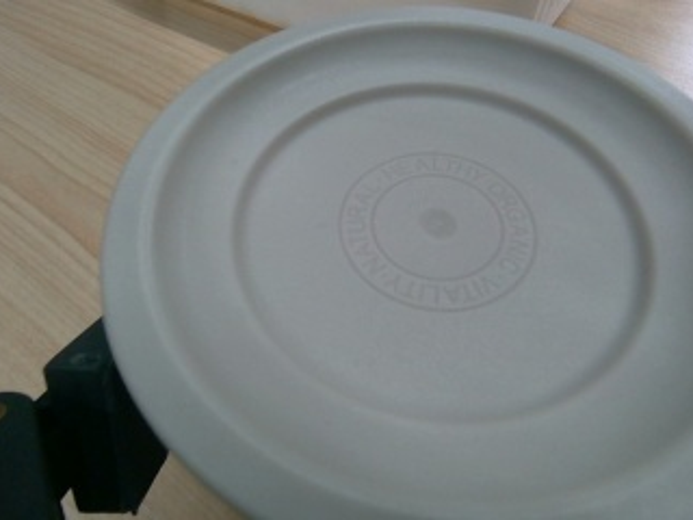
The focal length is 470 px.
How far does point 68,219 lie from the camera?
179 mm

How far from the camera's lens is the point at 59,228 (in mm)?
176

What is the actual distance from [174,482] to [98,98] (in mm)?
177

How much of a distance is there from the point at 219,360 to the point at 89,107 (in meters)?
0.20

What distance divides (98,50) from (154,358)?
23.5cm

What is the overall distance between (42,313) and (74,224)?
3.7 cm

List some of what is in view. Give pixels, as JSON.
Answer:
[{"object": "grey round lid", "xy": [451, 269]}]

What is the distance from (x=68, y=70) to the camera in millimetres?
232

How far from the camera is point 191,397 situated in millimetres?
61

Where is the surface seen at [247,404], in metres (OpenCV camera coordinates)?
(-0.013, 0.019, 0.062)

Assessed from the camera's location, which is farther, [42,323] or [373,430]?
[42,323]

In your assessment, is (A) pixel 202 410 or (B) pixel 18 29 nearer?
(A) pixel 202 410

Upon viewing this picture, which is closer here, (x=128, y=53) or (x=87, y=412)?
(x=87, y=412)

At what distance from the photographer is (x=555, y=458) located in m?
0.06

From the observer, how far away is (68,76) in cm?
22.9

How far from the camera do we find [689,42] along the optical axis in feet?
0.73

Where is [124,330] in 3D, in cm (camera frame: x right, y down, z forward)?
(-3.0, 1.0, 6.5)

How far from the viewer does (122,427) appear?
69 millimetres
